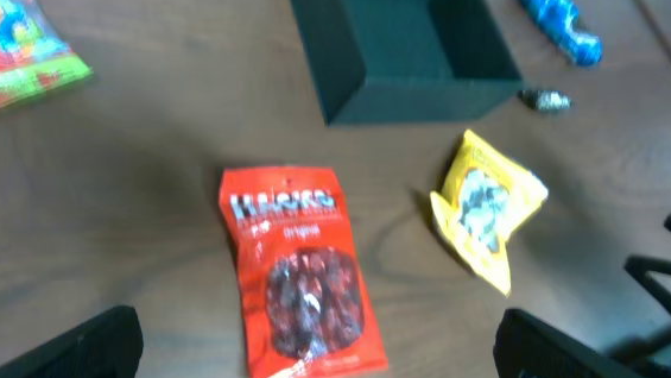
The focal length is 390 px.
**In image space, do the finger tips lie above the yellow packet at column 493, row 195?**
No.

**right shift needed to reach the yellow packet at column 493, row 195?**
yes

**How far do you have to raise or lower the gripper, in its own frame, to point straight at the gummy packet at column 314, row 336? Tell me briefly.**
Shift 0.138 meters down.

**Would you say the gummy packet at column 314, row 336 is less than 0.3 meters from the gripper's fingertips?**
yes

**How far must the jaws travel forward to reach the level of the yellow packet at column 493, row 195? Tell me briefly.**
About 0.265 meters along the axis.

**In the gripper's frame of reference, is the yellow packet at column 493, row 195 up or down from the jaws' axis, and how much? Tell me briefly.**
It's 0.098 meters down.

